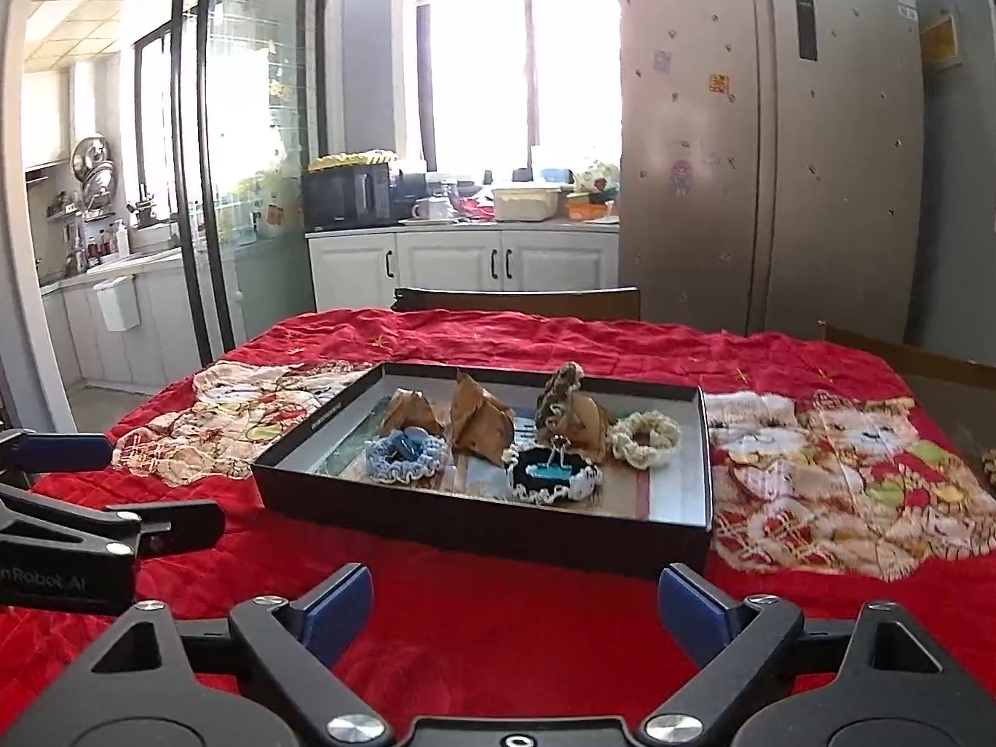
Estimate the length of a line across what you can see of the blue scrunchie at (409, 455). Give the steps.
True span ≈ 6.5 cm
Opposite edges: (366, 465), (445, 445)
Span in pixels = √((445 − 366)² + (465 − 445)²) = 81 px
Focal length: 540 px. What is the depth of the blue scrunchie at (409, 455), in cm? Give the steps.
Depth = focal length × true span / span in pixels = 540 × 6.5 / 81 = 43.3 cm
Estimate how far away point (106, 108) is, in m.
2.548
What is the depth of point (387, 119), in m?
2.196
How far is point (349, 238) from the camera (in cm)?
210.4
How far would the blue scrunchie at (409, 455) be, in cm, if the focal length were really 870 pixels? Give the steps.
Depth = focal length × true span / span in pixels = 870 × 6.5 / 81 = 69.8 cm
